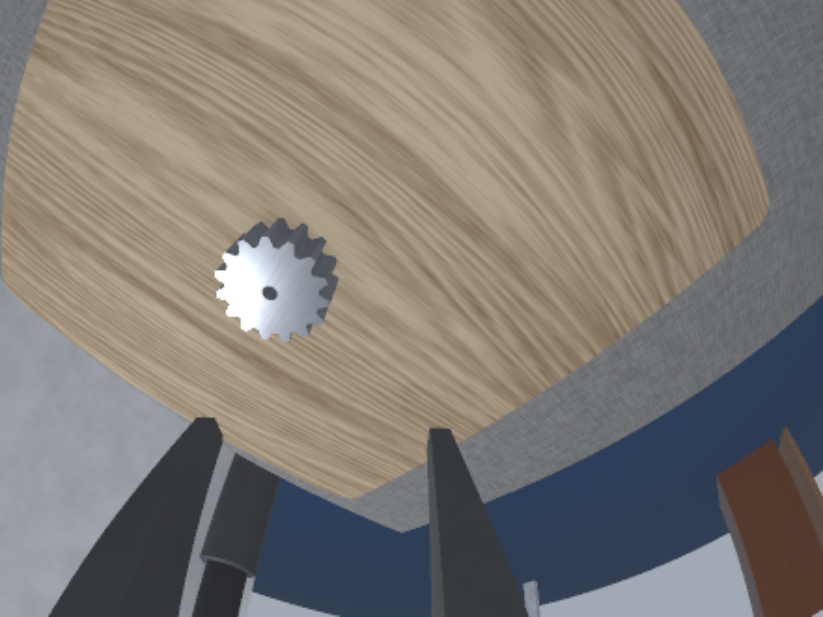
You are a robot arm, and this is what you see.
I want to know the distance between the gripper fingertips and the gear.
around 2.5 inches

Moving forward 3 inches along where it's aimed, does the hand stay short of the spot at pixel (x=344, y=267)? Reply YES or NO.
NO

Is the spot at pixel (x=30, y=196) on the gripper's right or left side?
left

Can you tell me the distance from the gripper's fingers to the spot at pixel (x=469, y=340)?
around 3.3 inches

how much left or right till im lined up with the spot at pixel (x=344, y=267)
right 0.3 inches

